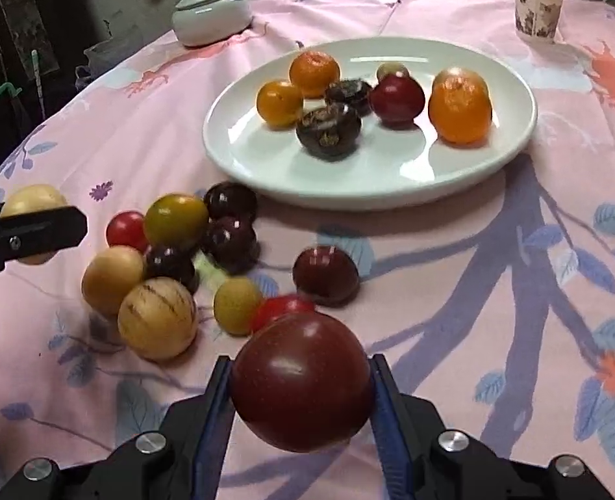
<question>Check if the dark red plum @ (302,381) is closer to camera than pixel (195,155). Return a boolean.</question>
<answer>True</answer>
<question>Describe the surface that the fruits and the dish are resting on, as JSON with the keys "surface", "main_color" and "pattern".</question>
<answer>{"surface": "table covered with a cloth", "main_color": "pink", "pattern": "branches and leaves"}</answer>
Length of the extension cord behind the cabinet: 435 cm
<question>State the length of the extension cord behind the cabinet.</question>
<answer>The extension cord behind the cabinet is 435 cm long.</answer>
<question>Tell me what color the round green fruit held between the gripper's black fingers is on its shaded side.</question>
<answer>The round fruit between the gripper's fingers isn't green; it is dark red all over, including its shaded side.</answer>
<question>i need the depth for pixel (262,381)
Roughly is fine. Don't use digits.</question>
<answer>Four inches.</answer>
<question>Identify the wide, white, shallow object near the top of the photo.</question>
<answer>It is a white plate with several fruits on it.</answer>
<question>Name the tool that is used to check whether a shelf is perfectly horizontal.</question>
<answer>A spirit level is used to check whether a shelf is perfectly horizontal.</answer>
